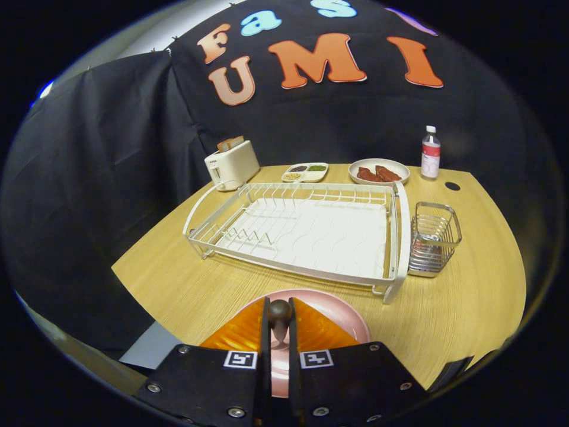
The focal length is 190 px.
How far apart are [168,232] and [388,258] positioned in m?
0.597

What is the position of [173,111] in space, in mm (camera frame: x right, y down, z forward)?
(-603, -657, 800)

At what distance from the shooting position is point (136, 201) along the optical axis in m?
0.789

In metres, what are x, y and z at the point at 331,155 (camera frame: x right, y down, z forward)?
(0.198, -0.283, 0.777)

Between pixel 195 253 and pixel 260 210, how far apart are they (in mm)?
212

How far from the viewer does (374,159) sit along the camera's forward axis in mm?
607

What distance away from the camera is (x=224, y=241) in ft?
1.436

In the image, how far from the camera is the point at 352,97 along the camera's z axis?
22.17 inches

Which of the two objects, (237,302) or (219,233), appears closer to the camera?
(237,302)

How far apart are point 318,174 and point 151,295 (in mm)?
622

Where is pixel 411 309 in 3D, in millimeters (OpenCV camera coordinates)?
(181, 150, 196)

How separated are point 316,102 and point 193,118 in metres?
0.726

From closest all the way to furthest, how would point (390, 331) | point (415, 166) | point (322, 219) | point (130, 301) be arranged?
point (390, 331), point (322, 219), point (415, 166), point (130, 301)

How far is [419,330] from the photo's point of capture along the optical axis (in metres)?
0.161

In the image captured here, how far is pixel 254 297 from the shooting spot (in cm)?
28.7

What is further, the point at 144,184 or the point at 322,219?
the point at 144,184

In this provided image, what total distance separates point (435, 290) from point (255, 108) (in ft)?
3.122

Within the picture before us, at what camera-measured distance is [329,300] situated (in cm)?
24.1

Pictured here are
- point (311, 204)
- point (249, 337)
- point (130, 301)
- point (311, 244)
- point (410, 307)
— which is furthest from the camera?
point (130, 301)

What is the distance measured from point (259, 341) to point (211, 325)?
0.775 feet

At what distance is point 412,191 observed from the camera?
447 mm

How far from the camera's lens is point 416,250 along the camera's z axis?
0.774 feet

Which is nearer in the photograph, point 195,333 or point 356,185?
point 195,333
